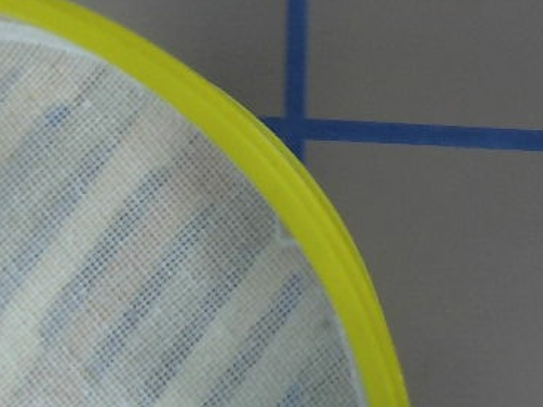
Q: The spot at pixel (518, 135) and the spot at pixel (119, 370): which of them is farther from the lens?
A: spot at pixel (518, 135)
Q: Would you say the spot at pixel (14, 117) lies more than 30 cm from where the camera is? Reply YES or NO.
A: NO.
Q: Give the depth of the spot at pixel (379, 262) relative to the camera. Answer in cm. Roughly is fine. Digits only.
A: 32
Q: Quick one: depth of the spot at pixel (355, 188)? Answer in cm. Roughly is fine. Digits only.
A: 32
Q: Length of the straight line joining the spot at pixel (14, 117) and the spot at pixel (355, 188)? Answer in cm. Roughly is fine. Digits only.
A: 18
